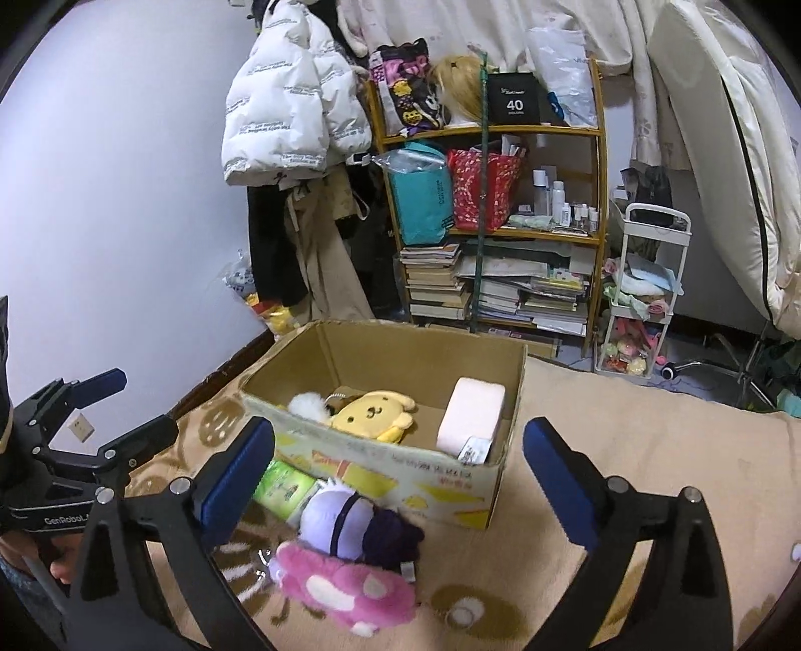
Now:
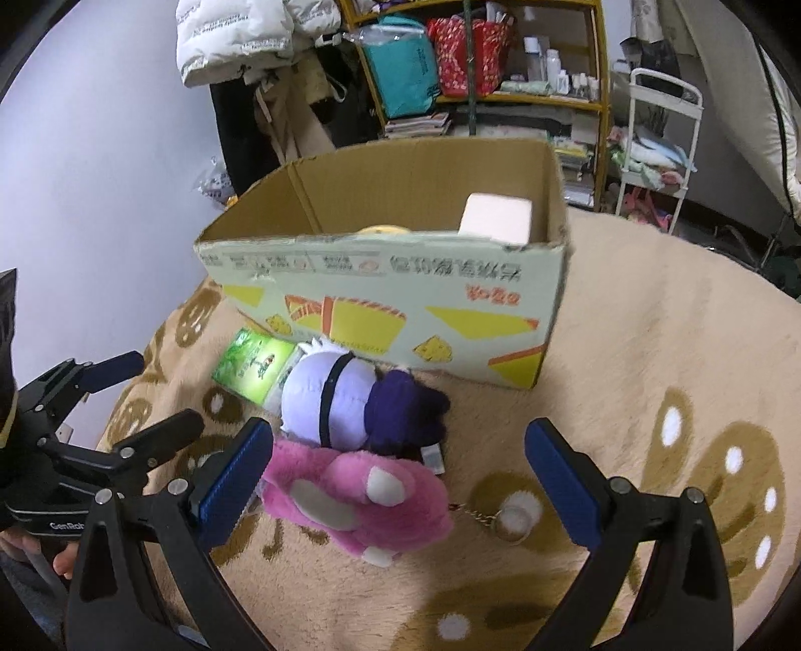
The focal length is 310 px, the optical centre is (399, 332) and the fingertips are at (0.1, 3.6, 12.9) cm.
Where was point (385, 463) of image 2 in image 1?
[375, 572]
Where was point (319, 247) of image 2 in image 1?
[345, 437]
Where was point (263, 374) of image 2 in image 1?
[289, 498]
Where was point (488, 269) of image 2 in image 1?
[451, 472]
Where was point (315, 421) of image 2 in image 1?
[328, 539]
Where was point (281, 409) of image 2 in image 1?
[300, 524]
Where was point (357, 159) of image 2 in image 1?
[372, 333]
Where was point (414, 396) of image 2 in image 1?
[399, 531]
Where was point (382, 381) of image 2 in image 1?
[377, 516]
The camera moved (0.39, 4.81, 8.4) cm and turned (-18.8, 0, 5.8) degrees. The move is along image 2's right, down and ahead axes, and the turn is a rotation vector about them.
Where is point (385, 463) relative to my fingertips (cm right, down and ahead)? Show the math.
In image 1: (375, 572)
Lens distortion: too large to triangulate
Depth by eye ~ 13.1 cm
Right of the camera ~ -0.6 cm
Down from the camera ~ 5.9 cm
From the fingertips = (right, down, depth) - fingertips = (-0.6, 5.9, 13.1) - (0.1, 3.6, 12.9) = (-0.7, 2.3, 0.2) cm
Would the fingertips close on that exact spot? no
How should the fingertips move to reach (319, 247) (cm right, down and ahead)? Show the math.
In image 1: (345, 437)
Lens distortion: too large to triangulate
Depth by eye ~ 14.1 cm
Right of the camera ~ -3.8 cm
Down from the camera ~ -4.1 cm
From the fingertips = (right, down, depth) - fingertips = (-3.8, -4.1, 14.1) - (0.1, 3.6, 12.9) = (-3.9, -7.7, 1.2) cm
Would the fingertips close on that exact spot? no
